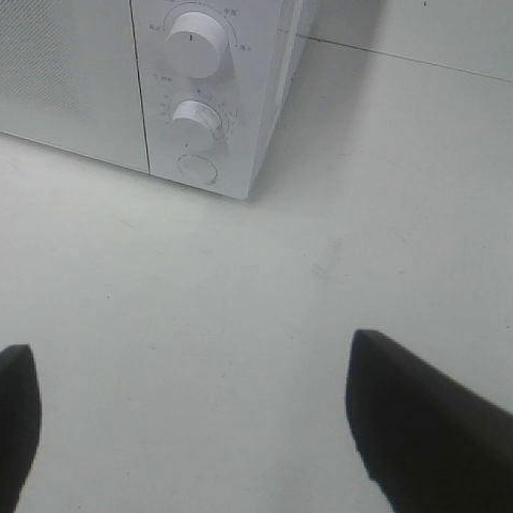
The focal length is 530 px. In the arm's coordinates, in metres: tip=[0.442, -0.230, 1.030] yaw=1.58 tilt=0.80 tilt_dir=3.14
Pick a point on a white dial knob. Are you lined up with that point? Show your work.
White dial knob: pixel (197, 45)
Spot straight below the gripper: (166, 454)
Offset right in the picture ~ 0.015 m
Offset up in the picture ~ 0.224 m
Picture right, in the arm's axes = (cos(yaw), sin(yaw)) = (cos(1.58), sin(1.58)) = (-0.009, 1.000)
Picture up, in the arm's axes = (-sin(yaw), cos(yaw)) = (-1.000, -0.009)
Move = offset right * picture right + offset up * picture up = 0.015 * (-0.009, 1.000) + 0.224 * (-1.000, -0.009) = (-0.224, 0.013) m
Goal = tip + move = (0.442, -0.230) + (-0.224, 0.013) = (0.218, -0.217) m
Distance to move = sqrt((-0.224)**2 + 0.013**2) = 0.224 m
Lined up (within 0.02 m)? 0.224 >= 0.02, so no
